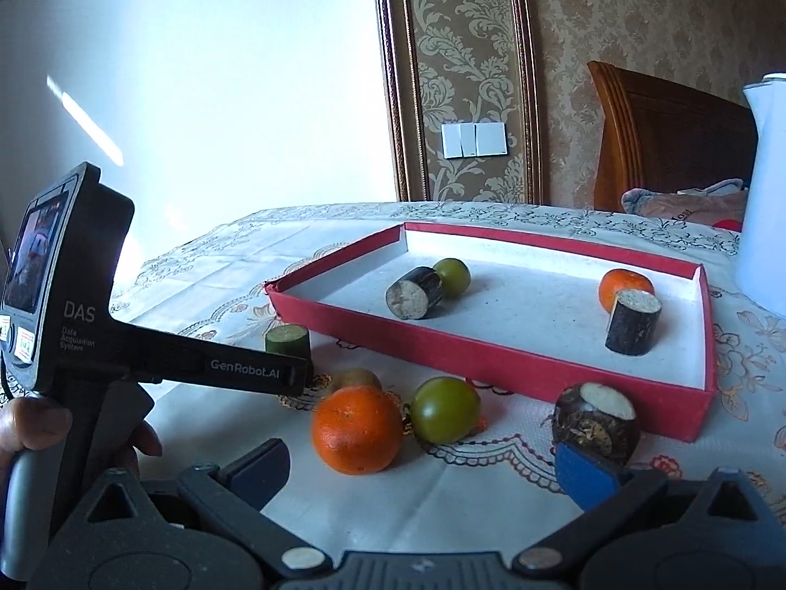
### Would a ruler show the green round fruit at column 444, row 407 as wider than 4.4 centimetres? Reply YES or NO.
NO

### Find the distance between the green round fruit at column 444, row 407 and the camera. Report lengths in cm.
19 centimetres, roughly.

